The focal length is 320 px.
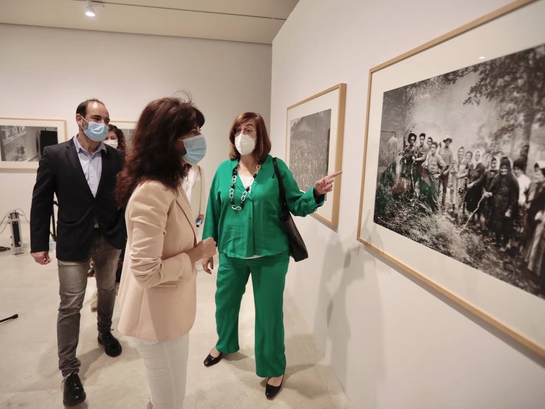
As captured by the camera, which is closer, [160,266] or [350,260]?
[160,266]

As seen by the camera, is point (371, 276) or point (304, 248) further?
point (304, 248)

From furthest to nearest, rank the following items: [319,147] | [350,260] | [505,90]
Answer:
1. [319,147]
2. [350,260]
3. [505,90]

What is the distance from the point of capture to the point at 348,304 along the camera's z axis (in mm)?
2114

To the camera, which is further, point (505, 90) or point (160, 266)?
point (160, 266)

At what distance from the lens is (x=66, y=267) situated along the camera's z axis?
6.86 feet

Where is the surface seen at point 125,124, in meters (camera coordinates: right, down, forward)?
(-2.77, -1.50, 6.00)

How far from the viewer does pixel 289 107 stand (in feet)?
11.1

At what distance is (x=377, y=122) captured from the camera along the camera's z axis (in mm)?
1687

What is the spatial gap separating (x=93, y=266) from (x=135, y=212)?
5.85 ft

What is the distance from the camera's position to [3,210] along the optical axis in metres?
6.06

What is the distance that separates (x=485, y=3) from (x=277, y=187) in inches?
54.1

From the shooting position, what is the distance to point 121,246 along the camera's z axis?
2306 millimetres

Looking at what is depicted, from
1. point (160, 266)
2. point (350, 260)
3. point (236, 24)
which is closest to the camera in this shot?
point (160, 266)

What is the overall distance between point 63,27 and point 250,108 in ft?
11.7

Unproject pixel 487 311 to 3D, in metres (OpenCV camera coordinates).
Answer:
(0.72, 0.36, 1.05)

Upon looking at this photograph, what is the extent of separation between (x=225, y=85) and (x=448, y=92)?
5583mm

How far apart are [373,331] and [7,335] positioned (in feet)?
10.1

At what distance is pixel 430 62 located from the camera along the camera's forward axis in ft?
4.20

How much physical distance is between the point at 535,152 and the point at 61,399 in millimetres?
2830

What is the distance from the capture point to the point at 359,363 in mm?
1961

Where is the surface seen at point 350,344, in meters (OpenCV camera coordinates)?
(0.52, 0.93, 2.09)

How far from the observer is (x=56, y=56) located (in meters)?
5.72
